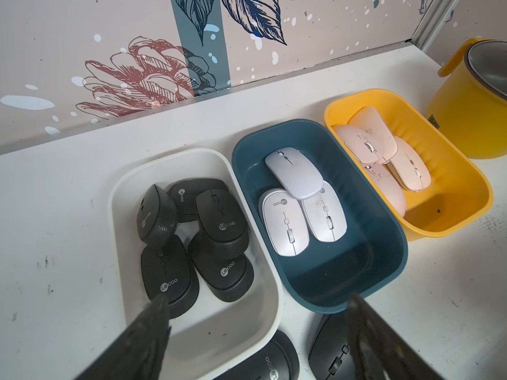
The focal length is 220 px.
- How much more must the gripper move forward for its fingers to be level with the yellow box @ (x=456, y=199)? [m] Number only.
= 0.237
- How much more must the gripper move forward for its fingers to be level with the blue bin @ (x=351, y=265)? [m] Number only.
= 0.165
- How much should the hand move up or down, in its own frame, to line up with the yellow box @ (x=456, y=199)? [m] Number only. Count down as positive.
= 0.100
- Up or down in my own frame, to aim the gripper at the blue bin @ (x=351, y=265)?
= down
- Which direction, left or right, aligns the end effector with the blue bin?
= right
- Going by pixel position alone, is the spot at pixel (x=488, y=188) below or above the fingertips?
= above
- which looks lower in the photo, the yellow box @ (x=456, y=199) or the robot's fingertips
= the robot's fingertips
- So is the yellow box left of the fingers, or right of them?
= right
